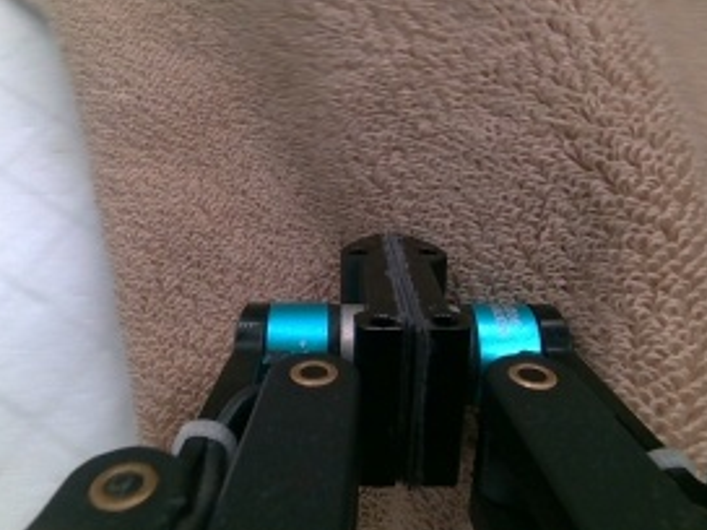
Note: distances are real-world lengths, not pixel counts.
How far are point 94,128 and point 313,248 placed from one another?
54mm

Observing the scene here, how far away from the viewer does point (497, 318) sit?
8.5 cm

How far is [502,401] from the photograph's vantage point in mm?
69

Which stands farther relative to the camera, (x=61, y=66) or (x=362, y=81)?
(x=61, y=66)

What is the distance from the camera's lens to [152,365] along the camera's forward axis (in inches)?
3.76

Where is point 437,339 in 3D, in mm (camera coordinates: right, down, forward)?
(12, 10, 78)

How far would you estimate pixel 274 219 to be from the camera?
11.7cm

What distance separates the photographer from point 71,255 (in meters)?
0.124

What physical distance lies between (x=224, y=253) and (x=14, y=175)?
0.206ft

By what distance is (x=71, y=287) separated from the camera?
12.1cm

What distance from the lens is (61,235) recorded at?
12.6 centimetres

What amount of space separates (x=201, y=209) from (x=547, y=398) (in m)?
0.075

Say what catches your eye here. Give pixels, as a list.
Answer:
- towel [328, 115]

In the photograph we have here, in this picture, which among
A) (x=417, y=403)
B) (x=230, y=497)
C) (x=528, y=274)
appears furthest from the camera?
(x=528, y=274)

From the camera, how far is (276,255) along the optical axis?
0.113 metres

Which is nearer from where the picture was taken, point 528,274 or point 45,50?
point 528,274

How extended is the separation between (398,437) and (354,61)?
0.236 feet

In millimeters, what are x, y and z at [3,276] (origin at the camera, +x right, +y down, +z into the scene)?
(-77, 3, 120)
